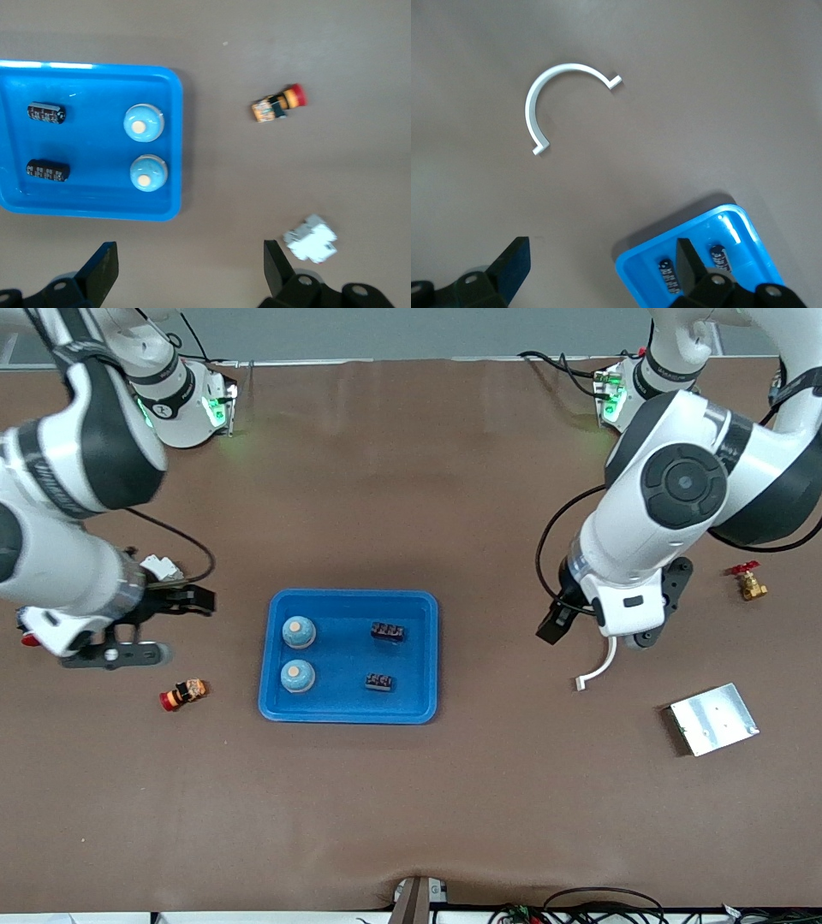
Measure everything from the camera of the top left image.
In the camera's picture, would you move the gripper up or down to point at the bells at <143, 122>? up
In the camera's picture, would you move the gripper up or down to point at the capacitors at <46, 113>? up
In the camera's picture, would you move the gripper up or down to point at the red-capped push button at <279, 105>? up
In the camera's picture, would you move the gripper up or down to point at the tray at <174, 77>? up
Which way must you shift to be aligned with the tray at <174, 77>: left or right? left
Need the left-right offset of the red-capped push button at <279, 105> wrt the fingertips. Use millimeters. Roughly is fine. right by 123
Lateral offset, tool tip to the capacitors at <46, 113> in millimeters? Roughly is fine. left by 241
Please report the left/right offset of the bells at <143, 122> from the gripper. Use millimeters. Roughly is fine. left by 83
